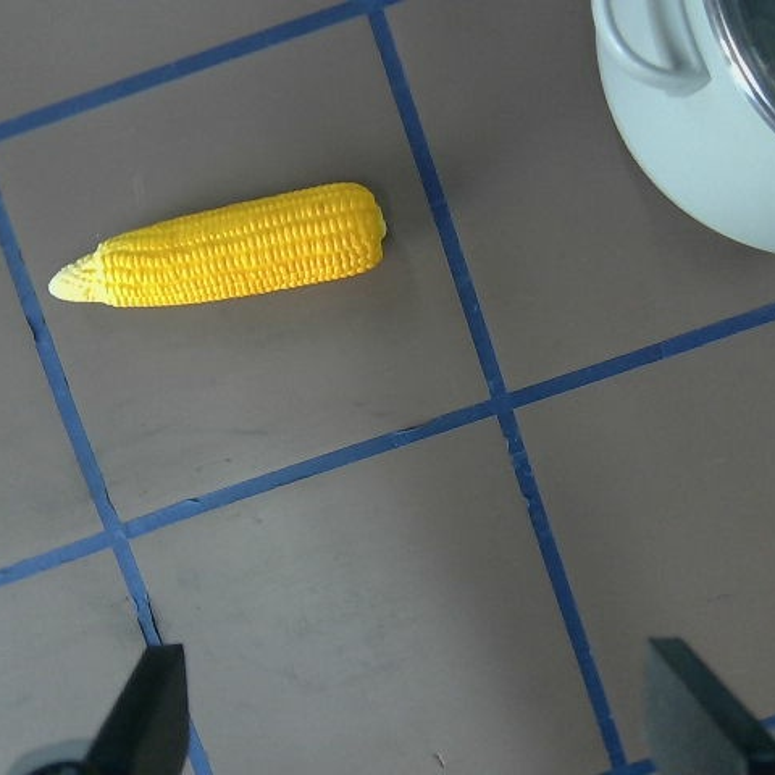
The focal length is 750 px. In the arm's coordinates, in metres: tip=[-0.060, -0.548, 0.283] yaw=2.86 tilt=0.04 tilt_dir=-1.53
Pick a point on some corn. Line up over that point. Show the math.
Corn: pixel (310, 234)
Where the gripper would land: (377, 456)
Error right in the image ≈ -0.033 m
Error up in the image ≈ 0.123 m
Image right, in the arm's axes = (cos(yaw), sin(yaw)) = (cos(2.86), sin(2.86)) = (-0.961, 0.278)
Image up, in the arm's axes = (-sin(yaw), cos(yaw)) = (-0.278, -0.961)
Move = error right × image right + error up × image up = -0.033 × (-0.961, 0.278) + 0.123 × (-0.278, -0.961) = (-0.002, -0.127) m
Goal = tip + move = (-0.060, -0.548) + (-0.002, -0.127) = (-0.062, -0.675) m
Length of the move = √((-0.002)² + (-0.127)²) = 0.127 m
Lined up already (within 0.02 m)? 0.127 ≥ 0.02, so no
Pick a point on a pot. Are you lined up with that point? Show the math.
Pot: pixel (735, 96)
Where the gripper would land: (377, 456)
Error right in the image ≈ 0.145 m
Error up in the image ≈ 0.165 m
Image right, in the arm's axes = (cos(yaw), sin(yaw)) = (cos(2.86), sin(2.86)) = (-0.961, 0.278)
Image up, in the arm's axes = (-sin(yaw), cos(yaw)) = (-0.278, -0.961)
Move = error right × image right + error up × image up = 0.145 × (-0.961, 0.278) + 0.165 × (-0.278, -0.961) = (-0.185, -0.118) m
Goal = tip + move = (-0.060, -0.548) + (-0.185, -0.118) = (-0.245, -0.666) m
Length of the move = √((-0.185)² + (-0.118)²) = 0.219 m
Lined up (within 0.02 m)? 0.219 ≥ 0.02, so no
